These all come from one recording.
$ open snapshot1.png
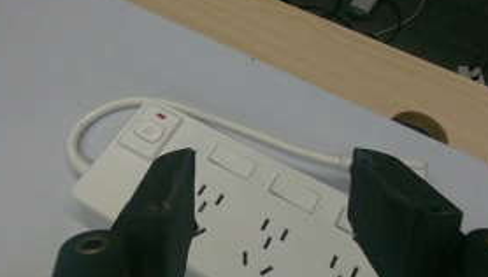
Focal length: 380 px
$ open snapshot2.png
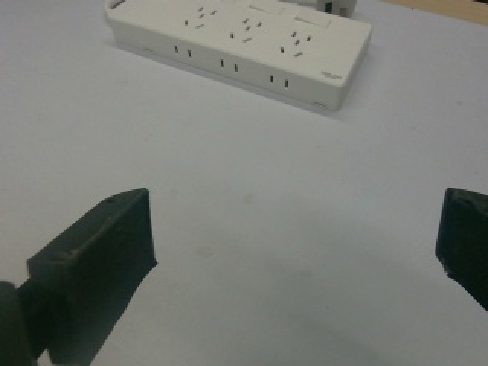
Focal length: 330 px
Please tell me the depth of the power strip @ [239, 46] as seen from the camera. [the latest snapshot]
~10.2 inches
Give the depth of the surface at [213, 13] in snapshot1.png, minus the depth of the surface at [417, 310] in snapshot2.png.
8.3 inches
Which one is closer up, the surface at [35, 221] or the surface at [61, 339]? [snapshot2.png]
The surface at [61, 339]
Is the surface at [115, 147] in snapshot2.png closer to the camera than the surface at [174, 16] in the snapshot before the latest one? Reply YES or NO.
YES
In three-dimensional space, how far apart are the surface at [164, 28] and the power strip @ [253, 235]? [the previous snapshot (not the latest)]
~8.2 inches
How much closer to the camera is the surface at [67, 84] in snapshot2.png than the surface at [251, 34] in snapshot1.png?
3.5 inches
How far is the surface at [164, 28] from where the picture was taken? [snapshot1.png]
~13.3 inches
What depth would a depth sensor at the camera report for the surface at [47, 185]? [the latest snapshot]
~8.8 inches
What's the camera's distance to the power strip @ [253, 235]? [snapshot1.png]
~8.6 inches
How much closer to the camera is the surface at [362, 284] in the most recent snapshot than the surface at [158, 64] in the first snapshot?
5.5 inches
